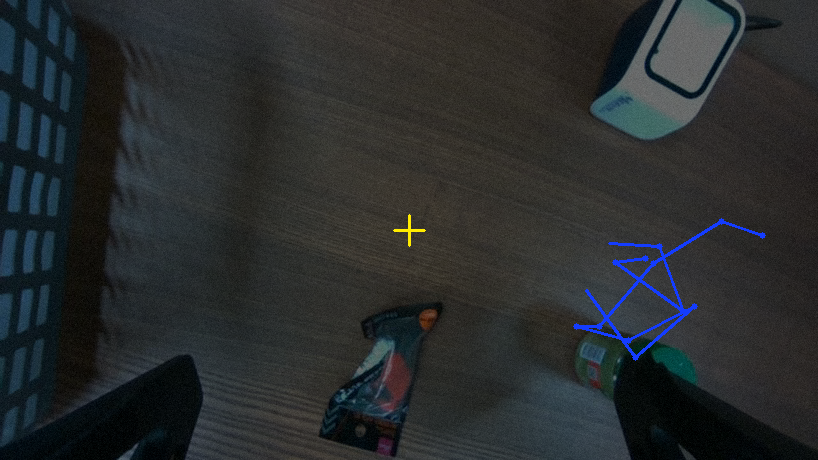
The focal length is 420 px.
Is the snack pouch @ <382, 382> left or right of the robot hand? Left
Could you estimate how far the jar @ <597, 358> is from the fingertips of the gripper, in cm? 35.4 cm
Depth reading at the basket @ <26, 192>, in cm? 24.3 cm
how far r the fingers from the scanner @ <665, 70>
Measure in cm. 41.7 cm
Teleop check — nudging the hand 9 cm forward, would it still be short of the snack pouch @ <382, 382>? Yes
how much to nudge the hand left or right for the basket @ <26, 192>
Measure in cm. Left 22.7 cm
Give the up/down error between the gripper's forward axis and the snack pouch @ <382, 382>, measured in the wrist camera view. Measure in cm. Down 19.9 cm
